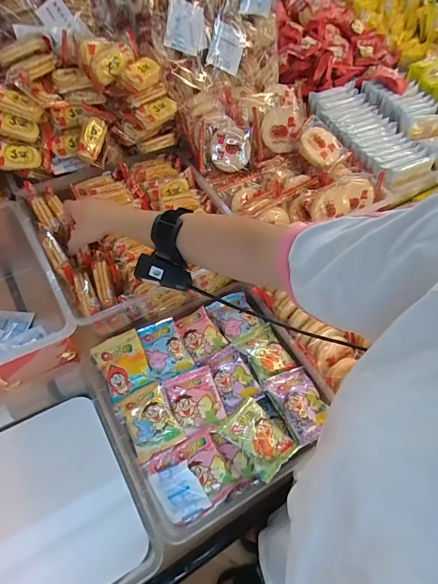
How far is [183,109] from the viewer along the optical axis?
0.665 metres

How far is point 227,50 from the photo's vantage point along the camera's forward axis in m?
0.722

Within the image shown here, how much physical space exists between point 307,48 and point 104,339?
2.540 feet

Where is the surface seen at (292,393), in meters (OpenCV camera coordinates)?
(0.109, 0.153, 0.530)

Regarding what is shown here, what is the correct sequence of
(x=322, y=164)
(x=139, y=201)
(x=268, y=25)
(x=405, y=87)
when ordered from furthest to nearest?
(x=405, y=87)
(x=268, y=25)
(x=322, y=164)
(x=139, y=201)

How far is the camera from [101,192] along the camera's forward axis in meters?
0.627

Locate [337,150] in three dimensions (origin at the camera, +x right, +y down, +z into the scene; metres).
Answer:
(0.220, -0.260, 0.688)

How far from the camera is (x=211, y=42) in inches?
27.54

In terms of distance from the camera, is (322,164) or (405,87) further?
(405,87)

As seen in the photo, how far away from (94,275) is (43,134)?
286mm

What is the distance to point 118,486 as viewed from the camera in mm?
509

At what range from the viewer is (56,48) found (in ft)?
2.040

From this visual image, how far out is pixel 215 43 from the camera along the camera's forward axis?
70.5 cm

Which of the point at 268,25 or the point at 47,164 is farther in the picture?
the point at 268,25

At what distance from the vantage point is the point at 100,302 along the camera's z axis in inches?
20.15

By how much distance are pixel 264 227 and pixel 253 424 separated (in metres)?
0.277

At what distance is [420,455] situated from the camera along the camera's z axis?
0.199m

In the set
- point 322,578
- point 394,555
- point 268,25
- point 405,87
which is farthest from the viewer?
point 405,87

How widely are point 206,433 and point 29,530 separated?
278mm

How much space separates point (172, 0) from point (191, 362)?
1.986 feet

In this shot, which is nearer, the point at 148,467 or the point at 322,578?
the point at 322,578

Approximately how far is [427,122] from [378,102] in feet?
0.382

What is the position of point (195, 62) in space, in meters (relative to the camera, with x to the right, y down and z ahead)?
(-0.045, -0.430, 0.705)
